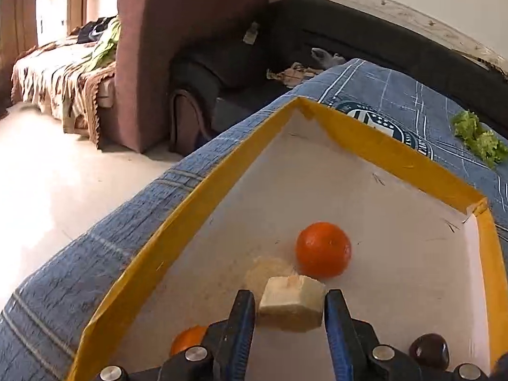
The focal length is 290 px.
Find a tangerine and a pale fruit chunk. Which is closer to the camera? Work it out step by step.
Tangerine: at (323, 247), depth ≈ 17.0 cm
Pale fruit chunk: at (292, 301), depth ≈ 11.0 cm
Depths: 11.0 < 17.0
Closer: pale fruit chunk
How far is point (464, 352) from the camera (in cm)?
17.2
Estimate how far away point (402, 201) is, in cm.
26.6
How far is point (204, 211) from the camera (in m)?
0.172
